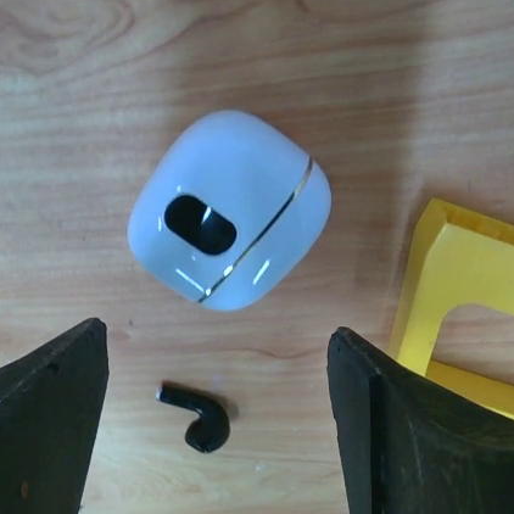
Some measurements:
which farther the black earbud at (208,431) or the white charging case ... black earbud
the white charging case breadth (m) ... 0.044
